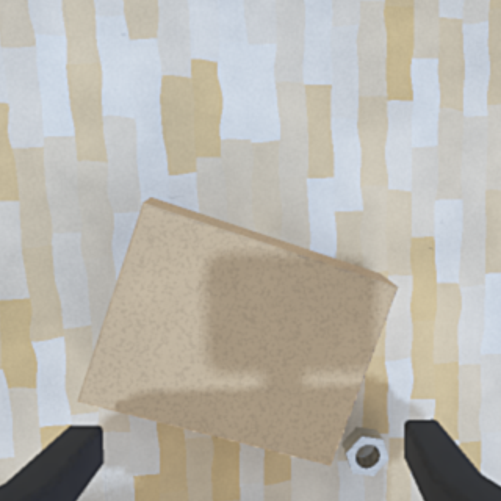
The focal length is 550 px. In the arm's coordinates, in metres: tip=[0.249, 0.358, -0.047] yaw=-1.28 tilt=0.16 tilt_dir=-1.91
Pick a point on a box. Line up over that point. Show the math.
Box: at (237, 334)
Where the gripper would land: (245, 371)
Error right in the image ≈ -0.003 m
Error up in the image ≈ 0.014 m
Image right, in the arm's axes = (cos(yaw), sin(yaw)) = (cos(-1.28), sin(-1.28)) = (0.287, -0.958)
Image up, in the arm's axes = (-sin(yaw), cos(yaw)) = (0.958, 0.287)
Move = error right × image right + error up × image up = -0.003 × (0.287, -0.958) + 0.014 × (0.958, 0.287) = (0.013, 0.007) m
Target = tip + move = (0.249, 0.358) + (0.013, 0.007) = (0.262, 0.365) m
Distance to move = √(0.013² + 0.007²) = 0.015 m
Lined up to begin with (within 0.02 m)? 0.015 < 0.02, so yes
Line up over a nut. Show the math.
Nut: at (371, 459)
Where the gripper would land: (245, 371)
Error right in the image ≈ 0.053 m
Error up in the image ≈ -0.050 m
Image right, in the arm's axes = (cos(yaw), sin(yaw)) = (cos(-1.28), sin(-1.28)) = (0.287, -0.958)
Image up, in the arm's axes = (-sin(yaw), cos(yaw)) = (0.958, 0.287)
Move = error right × image right + error up × image up = 0.053 × (0.287, -0.958) + (-0.050) × (0.958, 0.287) = (-0.033, -0.065) m
Target = tip + move = (0.249, 0.358) + (-0.033, -0.065) = (0.216, 0.293) m
Distance to move = √((-0.033)² + (-0.065)²) = 0.073 m
Lined up to begin with (within 0.02 m)? 0.073 ≥ 0.02, so no
